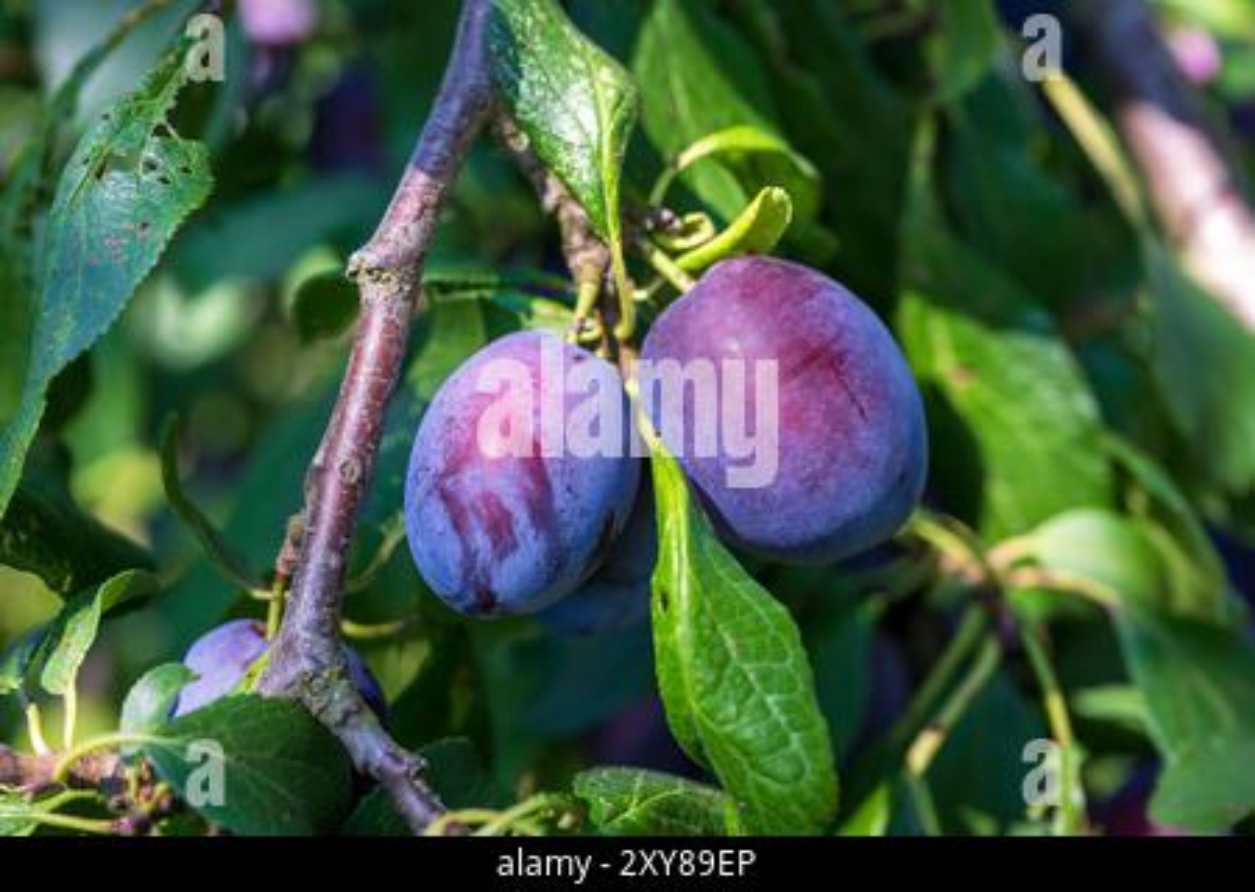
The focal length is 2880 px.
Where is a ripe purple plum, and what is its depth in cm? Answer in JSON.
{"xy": [804, 411], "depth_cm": 37.8}
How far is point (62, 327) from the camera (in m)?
0.391
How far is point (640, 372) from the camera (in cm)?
38.7
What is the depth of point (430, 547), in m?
0.376
